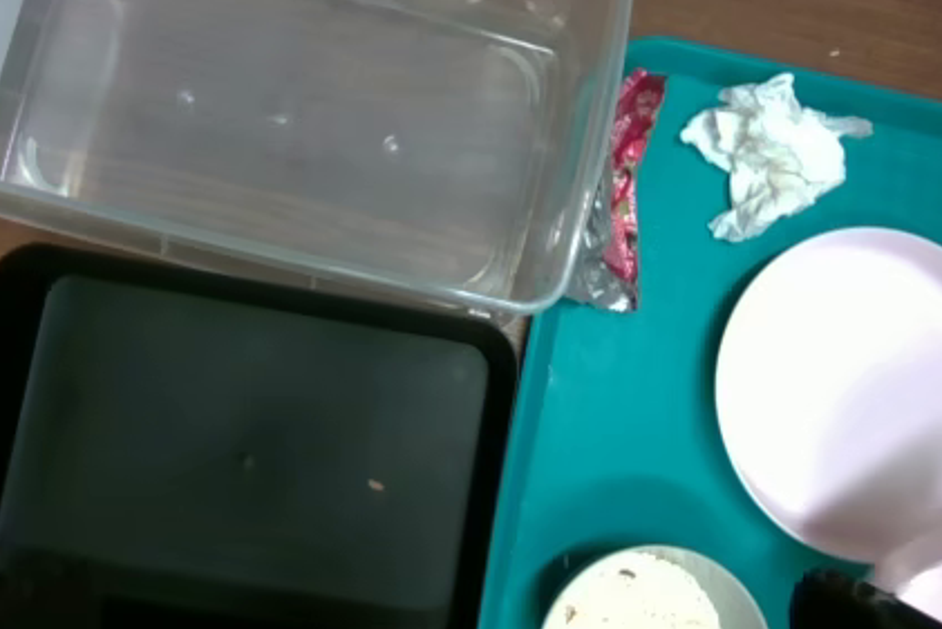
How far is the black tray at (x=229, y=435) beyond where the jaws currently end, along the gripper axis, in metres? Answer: 0.262 metres
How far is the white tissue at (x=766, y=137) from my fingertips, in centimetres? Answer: 38.4 centimetres
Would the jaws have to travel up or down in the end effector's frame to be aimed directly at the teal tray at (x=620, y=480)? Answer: Down
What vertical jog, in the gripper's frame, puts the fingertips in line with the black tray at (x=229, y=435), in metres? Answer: Down by 0.150 metres
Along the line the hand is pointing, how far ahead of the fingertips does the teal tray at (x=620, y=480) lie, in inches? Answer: 10.4 inches
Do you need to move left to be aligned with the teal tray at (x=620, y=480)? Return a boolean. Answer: False
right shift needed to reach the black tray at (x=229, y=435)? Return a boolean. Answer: False
